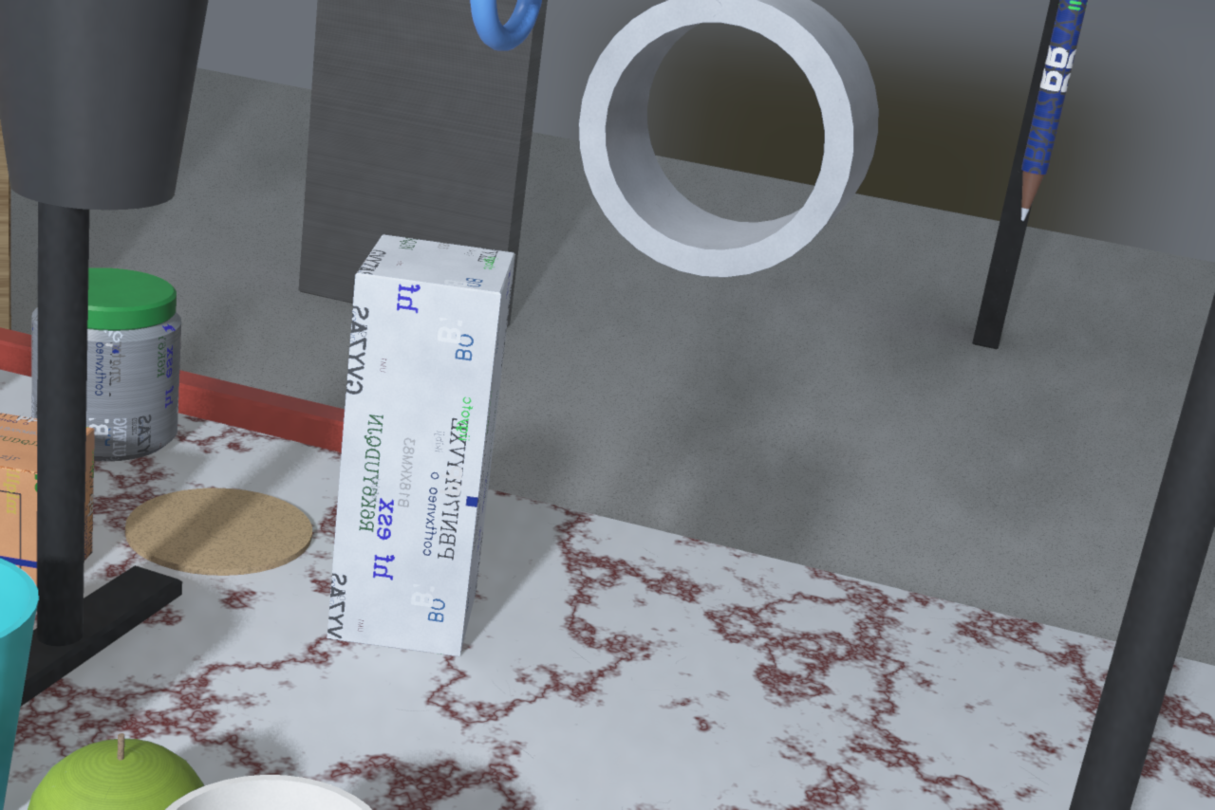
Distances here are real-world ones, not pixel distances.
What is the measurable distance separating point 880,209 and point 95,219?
2.36 meters

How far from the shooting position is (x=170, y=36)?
0.59 metres

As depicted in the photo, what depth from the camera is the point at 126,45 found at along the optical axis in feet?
1.92

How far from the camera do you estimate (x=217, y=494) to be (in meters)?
0.94

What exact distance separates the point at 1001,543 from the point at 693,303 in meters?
1.23

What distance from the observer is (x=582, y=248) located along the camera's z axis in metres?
3.98

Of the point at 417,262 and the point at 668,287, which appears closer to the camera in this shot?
the point at 417,262

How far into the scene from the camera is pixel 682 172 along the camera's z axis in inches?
196.06

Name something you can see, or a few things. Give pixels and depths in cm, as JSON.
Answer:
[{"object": "coaster", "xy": [218, 531], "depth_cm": 90.1}]

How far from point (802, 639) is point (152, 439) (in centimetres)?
41.9

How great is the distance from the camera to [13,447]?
31.60 inches

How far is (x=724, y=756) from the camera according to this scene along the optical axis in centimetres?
76.2

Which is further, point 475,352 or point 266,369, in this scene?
point 266,369

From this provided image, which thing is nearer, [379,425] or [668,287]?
[379,425]

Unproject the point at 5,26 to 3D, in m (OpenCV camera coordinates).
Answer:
(-0.222, -0.140, 0.583)

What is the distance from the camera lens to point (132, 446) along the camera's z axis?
97.4cm

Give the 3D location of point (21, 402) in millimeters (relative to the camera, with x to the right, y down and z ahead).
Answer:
(-386, -2, 1043)

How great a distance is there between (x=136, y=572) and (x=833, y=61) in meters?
0.49
